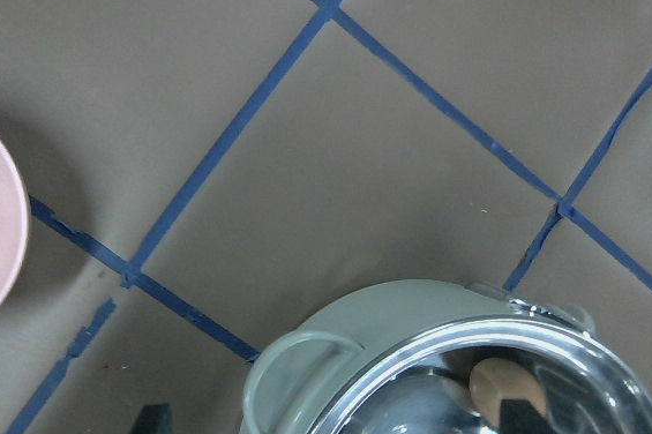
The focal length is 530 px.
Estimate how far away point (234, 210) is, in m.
0.39
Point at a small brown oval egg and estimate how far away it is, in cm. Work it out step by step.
Pixel: (496, 378)
Edge pixels: (471, 397), (537, 381)
Size in the image = √((537 − 471)² + (397 − 381)²) = 68 px
True size ≈ 4.5 cm
Distance = focal length × true size / size in the image = 530 × 4.5 / 68 = 35.1 cm
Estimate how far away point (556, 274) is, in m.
0.44
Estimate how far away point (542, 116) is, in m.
0.43
